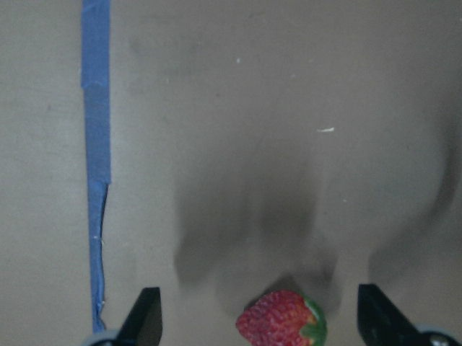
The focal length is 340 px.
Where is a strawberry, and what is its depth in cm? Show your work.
Location: (284, 318)
Opposite edges: (239, 317), (323, 317)
Apparent span = 323 - 239 = 84 px
Physical span: about 3.7 cm
Distance from the camera = focal length * physical span / apparent span = 340 * 3.7 / 84 = 15.0 cm
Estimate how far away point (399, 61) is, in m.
0.121
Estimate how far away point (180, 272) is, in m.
0.153
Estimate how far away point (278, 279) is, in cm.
15.3
